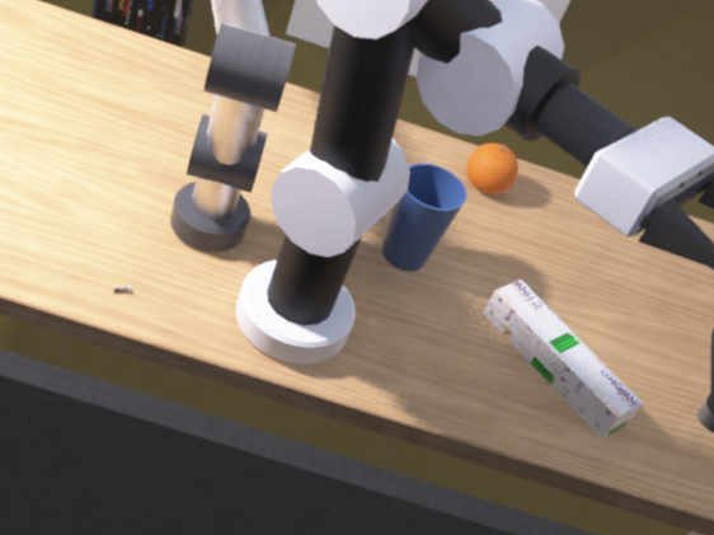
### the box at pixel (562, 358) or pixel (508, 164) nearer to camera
The box at pixel (562, 358).

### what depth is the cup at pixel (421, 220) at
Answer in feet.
About 4.3 feet.

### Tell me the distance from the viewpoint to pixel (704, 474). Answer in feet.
About 4.2 feet.

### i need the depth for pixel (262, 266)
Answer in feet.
About 4.1 feet.

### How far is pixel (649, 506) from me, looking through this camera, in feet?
About 4.1 feet.

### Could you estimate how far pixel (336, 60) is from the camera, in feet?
About 3.3 feet.

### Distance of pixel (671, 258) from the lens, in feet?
About 5.0 feet.

